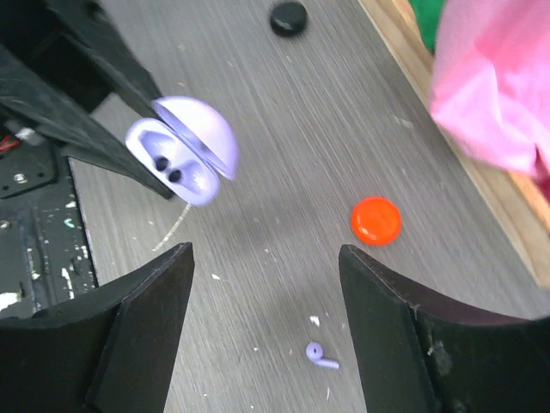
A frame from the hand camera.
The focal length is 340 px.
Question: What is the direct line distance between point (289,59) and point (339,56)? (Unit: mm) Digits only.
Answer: 61

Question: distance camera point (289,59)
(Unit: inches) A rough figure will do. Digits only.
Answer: 16

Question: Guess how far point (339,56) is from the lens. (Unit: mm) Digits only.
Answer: 413

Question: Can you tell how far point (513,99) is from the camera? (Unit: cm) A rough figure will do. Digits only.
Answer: 32

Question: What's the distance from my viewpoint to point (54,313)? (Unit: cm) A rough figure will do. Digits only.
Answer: 7

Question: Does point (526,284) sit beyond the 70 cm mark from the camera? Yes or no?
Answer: no

